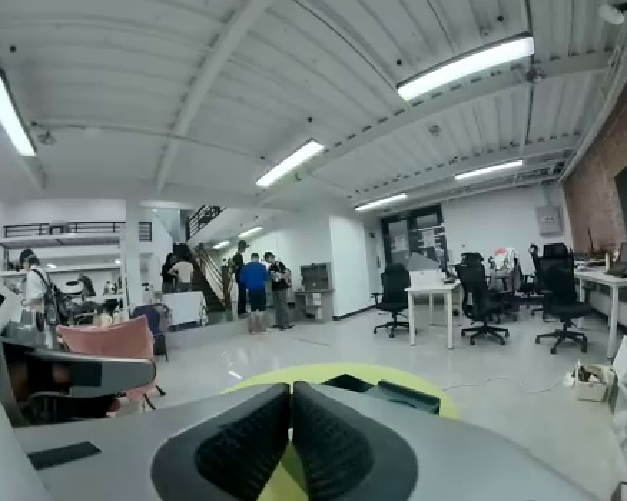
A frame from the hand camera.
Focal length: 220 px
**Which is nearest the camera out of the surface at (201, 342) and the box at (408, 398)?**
the box at (408, 398)

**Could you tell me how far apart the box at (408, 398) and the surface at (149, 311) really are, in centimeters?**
385.4 cm

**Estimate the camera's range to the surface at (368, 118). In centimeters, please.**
279.9 cm

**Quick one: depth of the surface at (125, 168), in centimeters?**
274.7 cm

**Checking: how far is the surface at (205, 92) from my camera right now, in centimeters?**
173.3 cm

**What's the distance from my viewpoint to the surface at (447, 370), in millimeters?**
1969 mm

